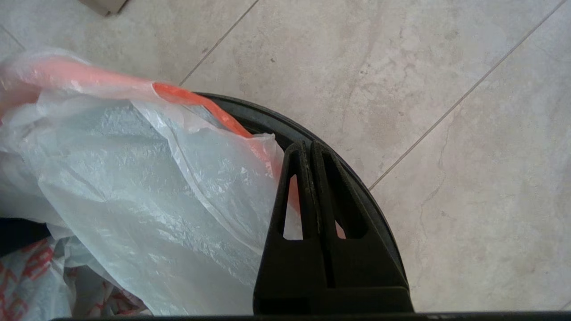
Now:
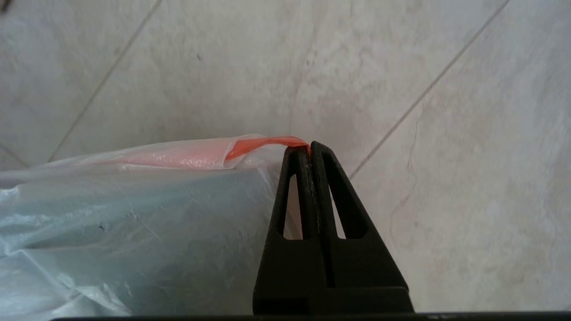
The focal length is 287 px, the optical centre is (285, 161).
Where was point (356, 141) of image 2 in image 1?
[397, 138]
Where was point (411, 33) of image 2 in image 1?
[447, 56]
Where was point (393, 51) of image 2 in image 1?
[432, 68]
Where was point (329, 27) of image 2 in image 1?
[381, 45]
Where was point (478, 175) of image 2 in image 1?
[498, 176]
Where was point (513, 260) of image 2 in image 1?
[525, 252]
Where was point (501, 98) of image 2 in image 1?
[519, 113]
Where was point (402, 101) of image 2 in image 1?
[437, 109]
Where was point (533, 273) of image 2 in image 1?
[543, 265]
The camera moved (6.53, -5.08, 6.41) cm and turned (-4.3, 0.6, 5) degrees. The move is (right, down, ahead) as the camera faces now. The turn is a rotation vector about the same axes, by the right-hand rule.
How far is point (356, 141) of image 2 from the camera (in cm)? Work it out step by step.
In image 1: (397, 138)
Lens distortion: small
Without the rotation = (397, 138) rotated by (4.3, -0.6, -5) degrees = (391, 107)
Shift in x = 391 - 356 = 35 px
Pixels from centre = 391 - 285 = 106 px
Depth = (focal length * move right - pixels from centre * move ahead) / shift = (287 * 6.53 - 106 * 6.41) / 35 = (1874.11 - 679.46) / 35 = 1194.65 / 35 = 34.1 cm
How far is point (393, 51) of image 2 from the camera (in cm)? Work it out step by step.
In image 1: (432, 68)
Lens distortion: small
Without the rotation = (432, 68) rotated by (4.3, -0.6, -5) degrees = (423, 31)
Shift in x = 423 - 393 = 30 px
Pixels from centre = 423 - 285 = 138 px
Depth = (focal length * move right - pixels from centre * move ahead) / shift = (287 * 6.53 - 138 * 6.41) / 30 = (1874.11 - 884.58) / 30 = 989.53 / 30 = 33.0 cm
